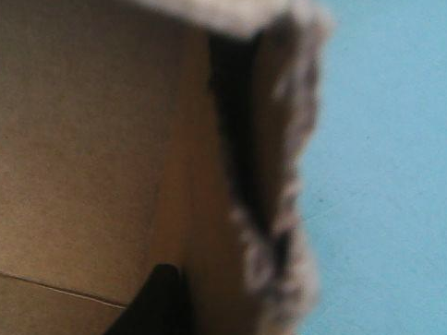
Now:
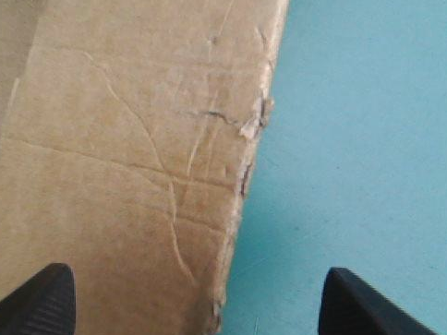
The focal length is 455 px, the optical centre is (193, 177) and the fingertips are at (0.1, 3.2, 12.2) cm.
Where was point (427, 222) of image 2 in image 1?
out of view
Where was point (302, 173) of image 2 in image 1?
[330, 143]
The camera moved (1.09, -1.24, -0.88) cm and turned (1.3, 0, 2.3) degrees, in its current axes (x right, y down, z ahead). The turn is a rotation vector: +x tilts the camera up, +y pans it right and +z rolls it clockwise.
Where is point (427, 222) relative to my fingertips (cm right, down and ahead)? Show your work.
Same point in image 1: out of view, so can't triangulate
Estimated depth ≈ 23.2 cm
Right of the camera = (x - centre x) · depth / focal length = (427 - 193) · 23.2 / 455 = 11.9 cm
Down from the camera = (y - centre y) · depth / focal length = (222 - 177) · 23.2 / 455 = 2.3 cm
Offset = (right, down, depth) - fingertips = (11.9, 2.3, 23.2) - (0.1, 3.2, 12.2) = (11.8, -0.9, 11.0) cm
If I closed now, would that point be between the fingertips? no
